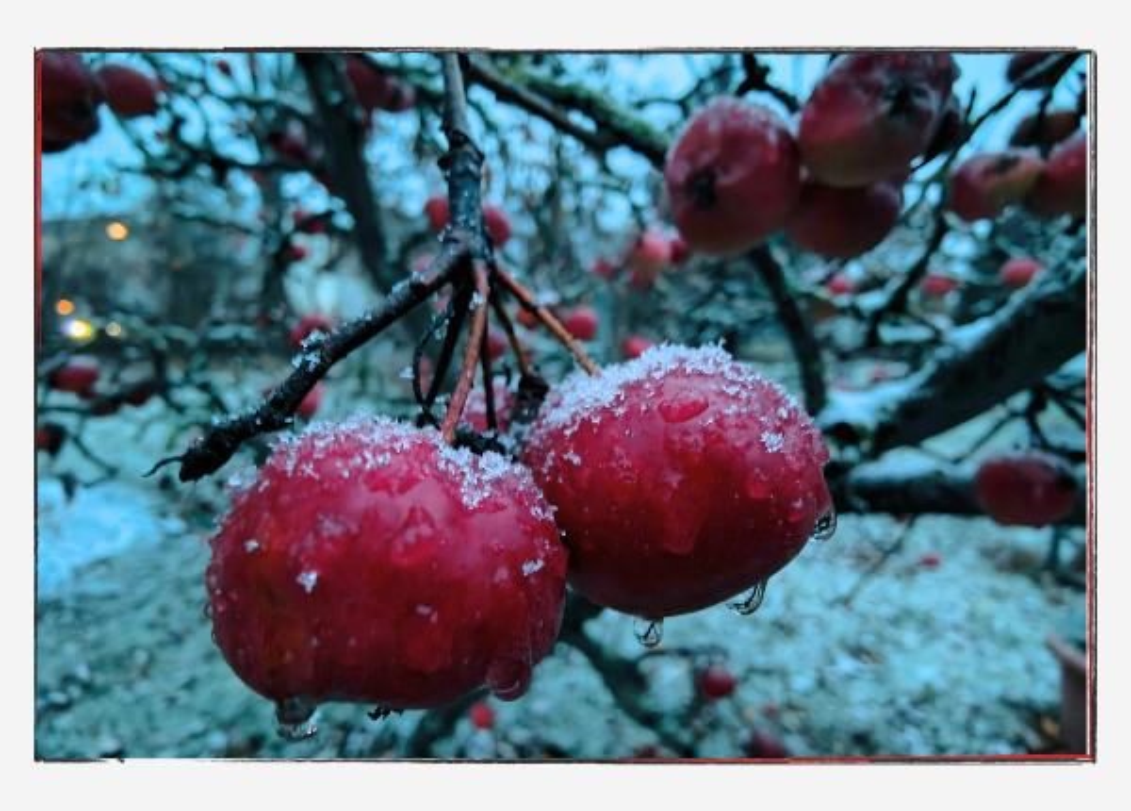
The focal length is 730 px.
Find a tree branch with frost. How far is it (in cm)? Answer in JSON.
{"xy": [313, 368], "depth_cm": 10.4}
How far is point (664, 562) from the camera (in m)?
0.12
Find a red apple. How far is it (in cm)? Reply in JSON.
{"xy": [873, 115], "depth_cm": 18.8}
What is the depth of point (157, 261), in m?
0.28
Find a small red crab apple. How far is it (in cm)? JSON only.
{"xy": [383, 572], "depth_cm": 10.4}
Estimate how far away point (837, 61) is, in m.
0.20
